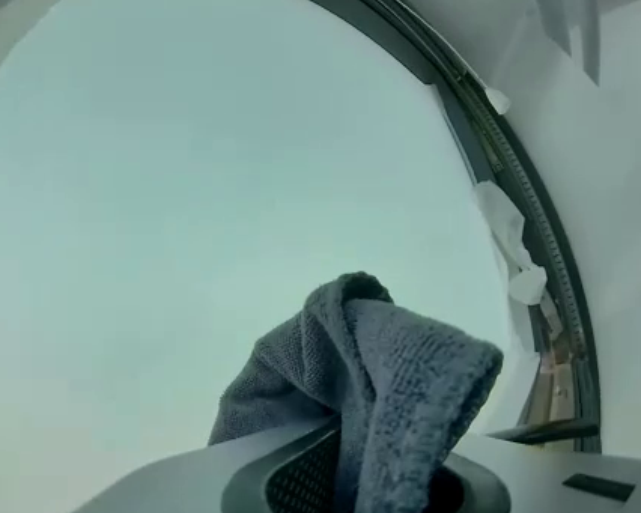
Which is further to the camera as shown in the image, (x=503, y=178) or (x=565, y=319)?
(x=503, y=178)

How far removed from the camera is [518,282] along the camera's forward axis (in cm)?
36.0

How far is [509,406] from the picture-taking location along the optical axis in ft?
0.659

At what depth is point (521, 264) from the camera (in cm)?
36.3

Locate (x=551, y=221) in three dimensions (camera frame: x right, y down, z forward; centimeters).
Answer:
(48.4, -10.2, 34.8)

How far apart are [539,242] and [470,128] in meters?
0.321

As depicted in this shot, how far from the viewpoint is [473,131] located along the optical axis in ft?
1.529

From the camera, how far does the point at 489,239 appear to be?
1.303 ft

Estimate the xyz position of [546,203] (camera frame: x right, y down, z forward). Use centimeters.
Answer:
(48.3, -14.4, 36.0)

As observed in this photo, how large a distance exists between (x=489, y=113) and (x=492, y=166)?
150 mm

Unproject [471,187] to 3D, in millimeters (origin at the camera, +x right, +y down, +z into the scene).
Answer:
(329, -169, 444)

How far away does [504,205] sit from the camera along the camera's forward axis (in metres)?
0.387

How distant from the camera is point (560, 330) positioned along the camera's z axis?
29.8 centimetres

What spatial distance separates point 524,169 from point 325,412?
0.616 m

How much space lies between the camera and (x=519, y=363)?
0.994 feet

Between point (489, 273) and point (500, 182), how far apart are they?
0.231 metres

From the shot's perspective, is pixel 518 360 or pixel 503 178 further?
pixel 503 178

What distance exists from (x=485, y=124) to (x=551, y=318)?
0.477 m

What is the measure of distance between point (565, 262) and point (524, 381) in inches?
10.76

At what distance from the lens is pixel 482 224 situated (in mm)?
404
